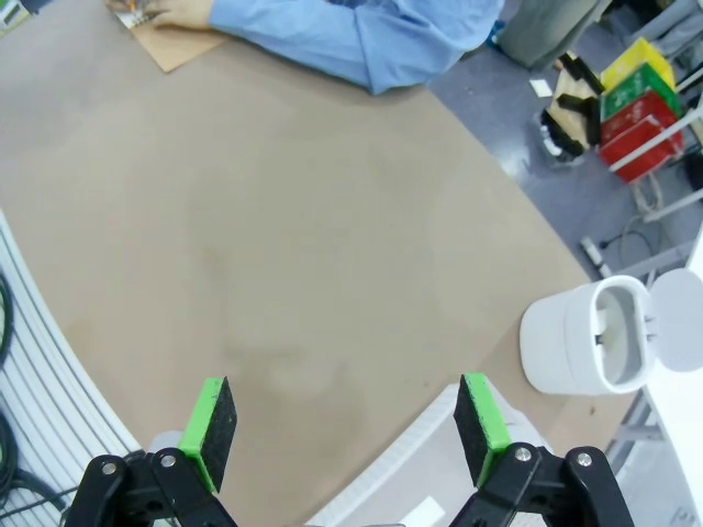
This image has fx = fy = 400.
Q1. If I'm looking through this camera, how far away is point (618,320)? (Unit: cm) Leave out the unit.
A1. 43.8

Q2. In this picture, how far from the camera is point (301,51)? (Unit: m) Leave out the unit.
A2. 0.479

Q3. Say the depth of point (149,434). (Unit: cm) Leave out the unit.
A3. 37.1

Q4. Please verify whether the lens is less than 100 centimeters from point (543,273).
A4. Yes.

